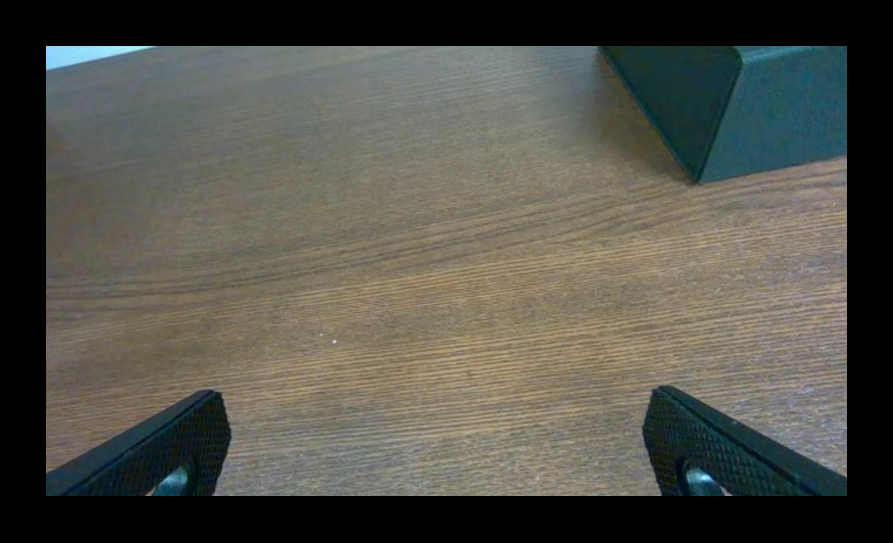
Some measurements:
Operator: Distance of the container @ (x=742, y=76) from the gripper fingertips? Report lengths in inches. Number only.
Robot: 8.9
